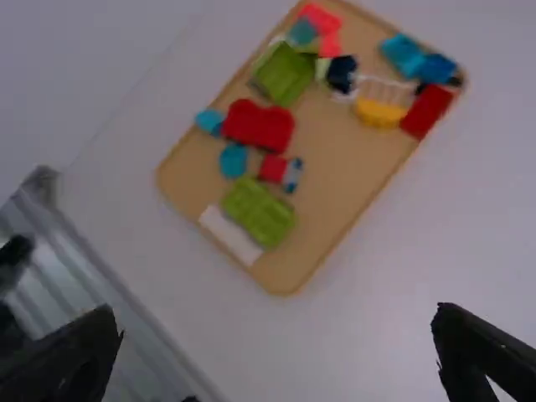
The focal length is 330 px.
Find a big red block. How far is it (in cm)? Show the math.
Pixel: (258, 126)
Edges: (228, 115), (291, 134)
Apparent size = sqrt((291 - 228)^2 + (134 - 115)^2) = 66 px
Real size ≈ 9.1 cm
Distance from the camera = focal length * real size / apparent size = 330 * 9.1 / 66 = 45.5 cm
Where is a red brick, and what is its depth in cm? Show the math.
Pixel: (426, 110)
Edges: (410, 135), (442, 88)
Apparent size = sqrt((442 - 410)^2 + (135 - 88)^2) = 57 px
Real size ≈ 6.8 cm
Distance from the camera = focal length * real size / apparent size = 330 * 6.8 / 57 = 39.4 cm
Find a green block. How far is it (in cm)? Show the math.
Pixel: (258, 210)
Edges: (231, 188), (285, 235)
Apparent size = sqrt((285 - 231)^2 + (235 - 188)^2) = 72 px
Real size ≈ 9.4 cm
Distance from the camera = focal length * real size / apparent size = 330 * 9.4 / 72 = 43.1 cm
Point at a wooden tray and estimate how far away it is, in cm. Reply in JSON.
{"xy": [337, 185], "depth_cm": 42.4}
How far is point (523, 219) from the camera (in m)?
0.377
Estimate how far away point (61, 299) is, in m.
0.435
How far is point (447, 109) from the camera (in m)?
0.415
